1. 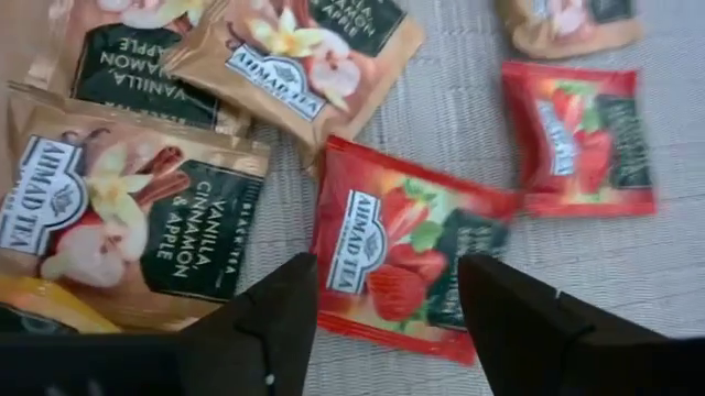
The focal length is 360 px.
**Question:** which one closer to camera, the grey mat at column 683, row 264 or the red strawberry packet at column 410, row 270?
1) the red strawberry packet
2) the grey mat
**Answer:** 1)

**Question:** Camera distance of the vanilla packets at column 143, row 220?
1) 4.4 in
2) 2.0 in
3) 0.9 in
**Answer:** 1)

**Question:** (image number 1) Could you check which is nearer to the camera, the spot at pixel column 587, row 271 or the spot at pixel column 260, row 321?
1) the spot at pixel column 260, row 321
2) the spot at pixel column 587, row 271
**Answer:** 1)

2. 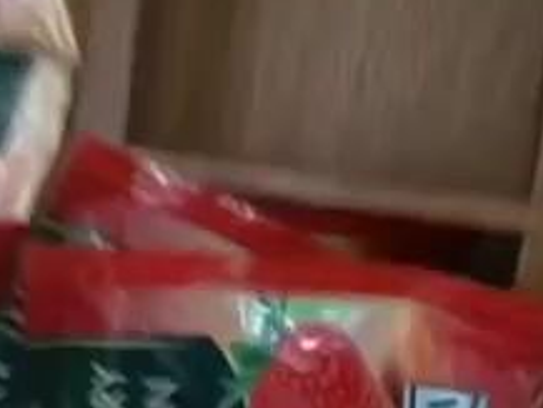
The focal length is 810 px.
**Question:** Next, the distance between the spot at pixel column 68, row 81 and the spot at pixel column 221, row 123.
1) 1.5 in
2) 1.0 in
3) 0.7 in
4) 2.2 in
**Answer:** 1)

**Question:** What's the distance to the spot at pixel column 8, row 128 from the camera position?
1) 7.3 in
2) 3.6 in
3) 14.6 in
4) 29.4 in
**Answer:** 1)

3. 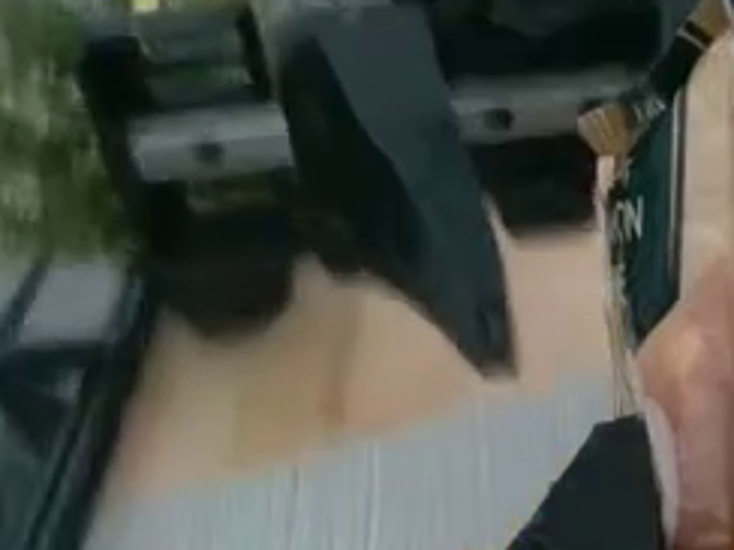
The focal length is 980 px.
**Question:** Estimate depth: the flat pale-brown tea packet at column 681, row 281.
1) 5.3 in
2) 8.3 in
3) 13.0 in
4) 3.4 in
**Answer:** 4)

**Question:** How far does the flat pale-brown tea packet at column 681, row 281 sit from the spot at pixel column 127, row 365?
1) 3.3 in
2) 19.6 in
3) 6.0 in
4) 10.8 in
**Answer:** 2)

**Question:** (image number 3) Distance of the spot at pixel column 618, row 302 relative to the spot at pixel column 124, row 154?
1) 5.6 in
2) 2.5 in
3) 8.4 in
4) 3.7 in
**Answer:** 1)

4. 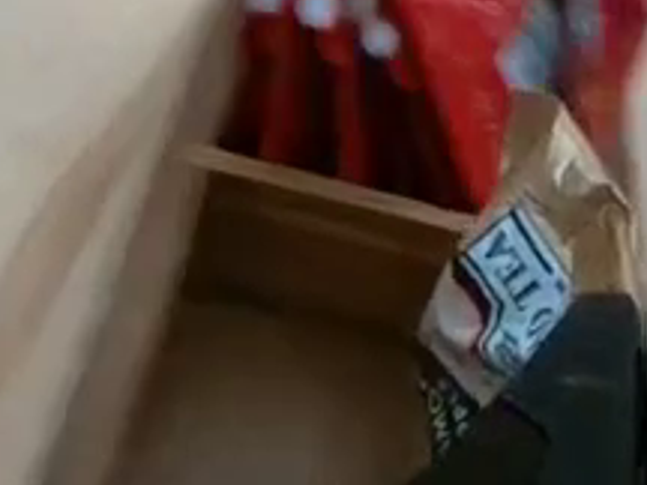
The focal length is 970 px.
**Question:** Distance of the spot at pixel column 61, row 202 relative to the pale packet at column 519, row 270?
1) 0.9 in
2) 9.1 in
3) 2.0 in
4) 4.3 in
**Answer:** 4)

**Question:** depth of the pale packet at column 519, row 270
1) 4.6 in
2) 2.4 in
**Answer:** 1)

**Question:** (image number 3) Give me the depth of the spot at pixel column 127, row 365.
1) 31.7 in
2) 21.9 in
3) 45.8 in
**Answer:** 2)

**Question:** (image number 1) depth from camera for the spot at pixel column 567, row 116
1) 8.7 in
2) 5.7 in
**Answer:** 2)

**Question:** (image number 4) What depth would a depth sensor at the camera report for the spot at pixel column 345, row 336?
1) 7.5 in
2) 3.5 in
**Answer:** 1)

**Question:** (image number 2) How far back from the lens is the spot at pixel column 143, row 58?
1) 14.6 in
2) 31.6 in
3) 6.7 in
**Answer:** 3)

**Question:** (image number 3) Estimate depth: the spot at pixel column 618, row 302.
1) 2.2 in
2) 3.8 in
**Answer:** 2)

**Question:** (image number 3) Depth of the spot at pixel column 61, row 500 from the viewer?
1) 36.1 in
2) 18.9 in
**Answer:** 2)

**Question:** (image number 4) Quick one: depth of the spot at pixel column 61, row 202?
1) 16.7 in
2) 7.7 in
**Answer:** 2)

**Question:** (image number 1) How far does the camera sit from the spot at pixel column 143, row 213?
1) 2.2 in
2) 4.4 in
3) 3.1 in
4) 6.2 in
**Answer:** 2)

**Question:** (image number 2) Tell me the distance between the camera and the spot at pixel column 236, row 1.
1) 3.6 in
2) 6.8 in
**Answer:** 2)

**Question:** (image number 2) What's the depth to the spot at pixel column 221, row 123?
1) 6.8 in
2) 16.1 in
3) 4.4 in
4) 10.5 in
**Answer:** 1)

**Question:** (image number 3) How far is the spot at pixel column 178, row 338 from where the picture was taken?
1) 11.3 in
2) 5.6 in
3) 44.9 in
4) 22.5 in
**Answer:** 4)

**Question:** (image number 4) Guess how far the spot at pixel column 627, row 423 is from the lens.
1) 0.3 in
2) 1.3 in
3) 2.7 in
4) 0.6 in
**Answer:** 3)

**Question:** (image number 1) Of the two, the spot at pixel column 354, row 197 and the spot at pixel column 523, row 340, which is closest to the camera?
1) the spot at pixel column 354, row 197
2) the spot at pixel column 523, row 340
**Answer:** 2)

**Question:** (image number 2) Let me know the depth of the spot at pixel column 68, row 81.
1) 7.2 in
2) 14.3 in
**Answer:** 1)

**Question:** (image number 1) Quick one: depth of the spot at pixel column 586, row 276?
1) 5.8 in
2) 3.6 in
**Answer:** 1)

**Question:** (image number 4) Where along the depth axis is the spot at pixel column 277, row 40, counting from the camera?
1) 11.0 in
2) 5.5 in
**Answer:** 2)

